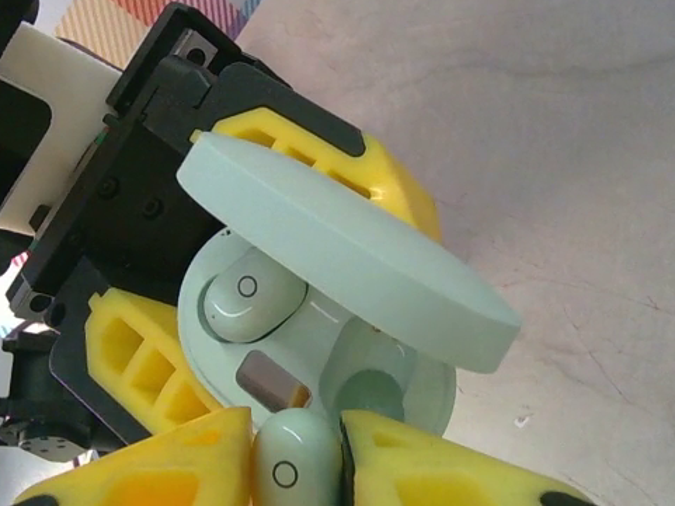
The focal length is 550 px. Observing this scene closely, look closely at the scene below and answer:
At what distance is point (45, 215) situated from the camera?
14.0cm

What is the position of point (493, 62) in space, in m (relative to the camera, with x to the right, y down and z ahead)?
(0.115, -0.142, 0.414)

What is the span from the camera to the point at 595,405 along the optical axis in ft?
0.991

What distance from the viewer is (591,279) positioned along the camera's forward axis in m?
0.324

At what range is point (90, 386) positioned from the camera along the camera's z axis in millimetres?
122

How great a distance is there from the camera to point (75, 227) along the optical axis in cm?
13.1

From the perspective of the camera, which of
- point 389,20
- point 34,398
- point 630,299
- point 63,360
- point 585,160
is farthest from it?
point 389,20

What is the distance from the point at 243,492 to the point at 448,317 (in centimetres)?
3.6

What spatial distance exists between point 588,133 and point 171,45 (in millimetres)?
292

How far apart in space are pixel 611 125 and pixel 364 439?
0.330 m

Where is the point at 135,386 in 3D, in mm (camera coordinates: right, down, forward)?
(-44, 29, 119)

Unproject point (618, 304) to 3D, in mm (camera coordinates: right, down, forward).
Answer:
(151, 28, 312)

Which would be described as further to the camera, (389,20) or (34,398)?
(389,20)

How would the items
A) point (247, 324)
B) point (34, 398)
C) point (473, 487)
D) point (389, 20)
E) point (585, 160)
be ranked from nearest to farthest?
point (473, 487)
point (247, 324)
point (585, 160)
point (34, 398)
point (389, 20)

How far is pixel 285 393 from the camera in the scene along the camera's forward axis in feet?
0.344

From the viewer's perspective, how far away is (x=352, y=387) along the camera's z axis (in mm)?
104

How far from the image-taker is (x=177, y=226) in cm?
15.1

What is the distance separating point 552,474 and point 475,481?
26.6 centimetres

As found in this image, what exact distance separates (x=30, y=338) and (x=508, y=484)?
0.417 m

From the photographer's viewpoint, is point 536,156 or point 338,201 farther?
point 536,156

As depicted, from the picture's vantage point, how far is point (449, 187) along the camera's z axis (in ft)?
1.312

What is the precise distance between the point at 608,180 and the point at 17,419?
1.366 ft

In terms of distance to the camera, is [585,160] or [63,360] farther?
[585,160]
